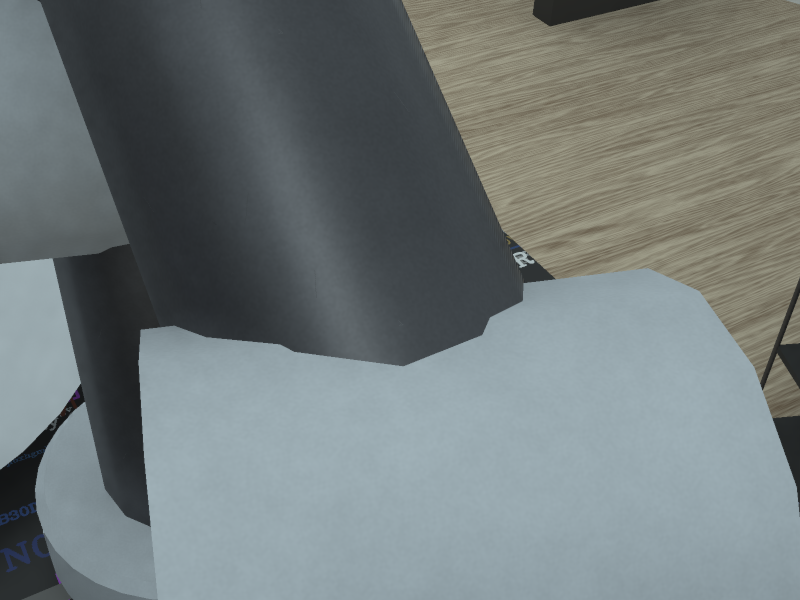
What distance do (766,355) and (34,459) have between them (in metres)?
1.60

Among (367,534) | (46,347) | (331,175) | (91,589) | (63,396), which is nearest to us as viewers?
(367,534)

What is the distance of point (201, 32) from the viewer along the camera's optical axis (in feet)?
0.60

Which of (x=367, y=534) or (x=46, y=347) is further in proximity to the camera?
(x=46, y=347)

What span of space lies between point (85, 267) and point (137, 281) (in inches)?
0.65

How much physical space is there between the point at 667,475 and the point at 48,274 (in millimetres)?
415

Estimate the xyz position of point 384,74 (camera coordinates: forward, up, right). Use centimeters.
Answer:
(18.9, 4.2, -0.3)

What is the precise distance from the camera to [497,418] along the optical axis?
163 millimetres

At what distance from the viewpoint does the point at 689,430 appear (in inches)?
6.56

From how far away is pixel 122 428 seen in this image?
1.124ft

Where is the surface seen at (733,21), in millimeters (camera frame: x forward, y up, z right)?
(2894, 789, 944)

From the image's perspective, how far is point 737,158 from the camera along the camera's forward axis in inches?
91.79

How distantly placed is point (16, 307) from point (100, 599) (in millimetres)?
190

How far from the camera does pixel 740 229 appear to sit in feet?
6.95

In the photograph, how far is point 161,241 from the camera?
186 millimetres

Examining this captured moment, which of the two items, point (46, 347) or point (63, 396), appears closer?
point (63, 396)

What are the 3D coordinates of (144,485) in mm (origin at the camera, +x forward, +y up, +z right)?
(359, -65, -90)

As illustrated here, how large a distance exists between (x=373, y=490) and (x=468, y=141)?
87.66 inches

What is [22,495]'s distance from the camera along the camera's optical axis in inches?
16.78

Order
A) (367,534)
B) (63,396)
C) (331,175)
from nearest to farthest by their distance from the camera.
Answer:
(367,534)
(331,175)
(63,396)

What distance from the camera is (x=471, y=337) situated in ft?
0.58
